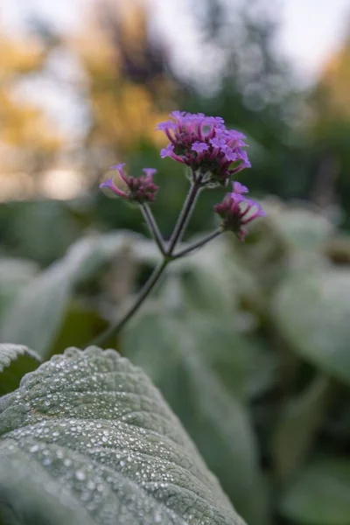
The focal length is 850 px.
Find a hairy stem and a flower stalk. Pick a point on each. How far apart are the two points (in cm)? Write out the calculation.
Hairy stem: at (133, 306), depth ≈ 24.8 cm
Flower stalk: at (208, 172), depth ≈ 23.0 cm
Difference across the image ≈ 4.3 cm
Depth difference = 24.8 - 23.0 = 1.8 cm
Straight-line distance = √(difference across the image² + depth difference²) = √(4.3² + 1.8²) = 4.7 cm
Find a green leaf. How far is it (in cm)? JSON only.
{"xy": [203, 394], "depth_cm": 36.4}
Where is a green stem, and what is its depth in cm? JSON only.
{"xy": [165, 256], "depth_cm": 23.9}
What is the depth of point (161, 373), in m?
0.367
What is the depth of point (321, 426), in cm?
42.2
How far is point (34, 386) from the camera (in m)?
0.202
